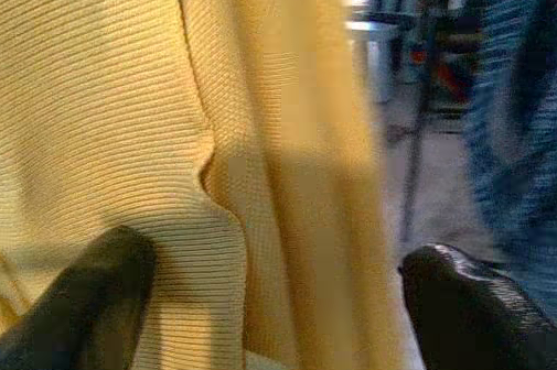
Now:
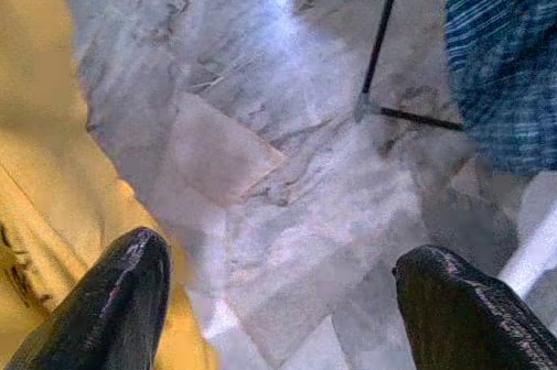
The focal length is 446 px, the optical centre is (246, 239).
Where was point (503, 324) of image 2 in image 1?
on the gripper
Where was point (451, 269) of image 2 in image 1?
on the gripper
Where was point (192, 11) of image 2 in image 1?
hidden
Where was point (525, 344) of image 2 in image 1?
on the gripper
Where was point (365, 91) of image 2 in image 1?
[405, 239]
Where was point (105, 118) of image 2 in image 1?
hidden
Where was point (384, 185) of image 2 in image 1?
hidden
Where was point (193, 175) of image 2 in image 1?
hidden
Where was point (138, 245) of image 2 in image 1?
on the gripper
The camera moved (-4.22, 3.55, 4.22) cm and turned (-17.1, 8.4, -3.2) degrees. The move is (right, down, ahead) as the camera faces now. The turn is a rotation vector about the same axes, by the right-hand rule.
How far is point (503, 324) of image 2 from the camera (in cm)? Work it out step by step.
Same point in image 1: it moves with the camera, so can't triangulate
Depth ≈ 6.7 cm
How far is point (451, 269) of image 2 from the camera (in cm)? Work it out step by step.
Same point in image 1: it moves with the camera, so can't triangulate
Depth ≈ 8.2 cm
